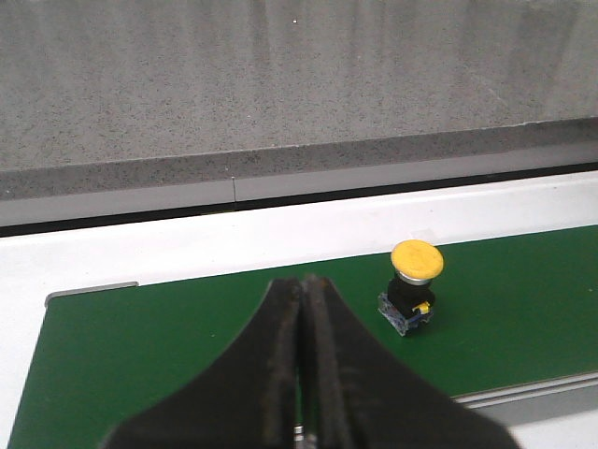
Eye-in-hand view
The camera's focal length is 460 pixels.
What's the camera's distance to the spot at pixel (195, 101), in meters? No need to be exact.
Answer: 0.62m.
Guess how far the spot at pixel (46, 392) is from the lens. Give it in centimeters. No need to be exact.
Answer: 34cm.
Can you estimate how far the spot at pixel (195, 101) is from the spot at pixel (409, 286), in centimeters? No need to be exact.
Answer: 41cm.
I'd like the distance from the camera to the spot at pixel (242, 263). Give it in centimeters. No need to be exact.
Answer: 53cm.
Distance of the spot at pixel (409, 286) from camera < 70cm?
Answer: Yes.
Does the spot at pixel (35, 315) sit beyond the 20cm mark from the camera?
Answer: Yes.
